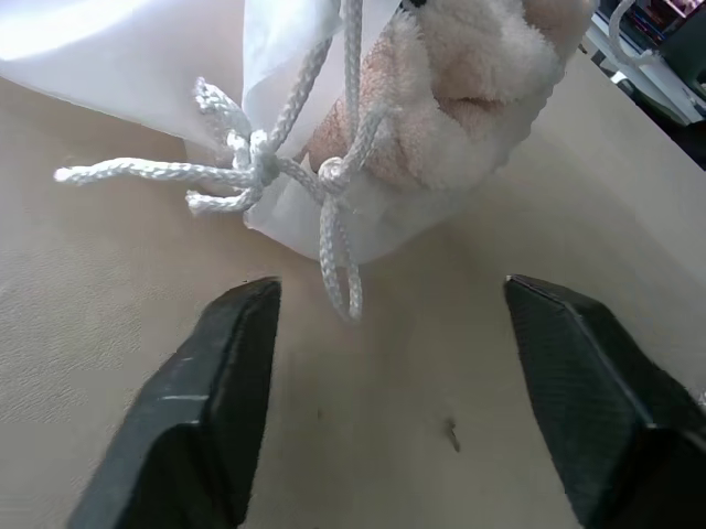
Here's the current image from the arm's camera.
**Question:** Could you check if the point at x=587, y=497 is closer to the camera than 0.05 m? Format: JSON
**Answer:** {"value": false}

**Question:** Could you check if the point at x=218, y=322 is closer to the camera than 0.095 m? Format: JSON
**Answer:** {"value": true}

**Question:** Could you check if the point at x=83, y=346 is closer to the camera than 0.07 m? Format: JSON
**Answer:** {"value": false}

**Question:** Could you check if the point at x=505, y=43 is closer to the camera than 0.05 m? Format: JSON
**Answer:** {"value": false}

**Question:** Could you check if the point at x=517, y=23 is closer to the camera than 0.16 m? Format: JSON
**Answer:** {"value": true}

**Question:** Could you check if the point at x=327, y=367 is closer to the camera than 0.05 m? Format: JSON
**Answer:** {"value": false}

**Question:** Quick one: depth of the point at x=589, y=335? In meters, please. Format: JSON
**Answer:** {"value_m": 0.070}

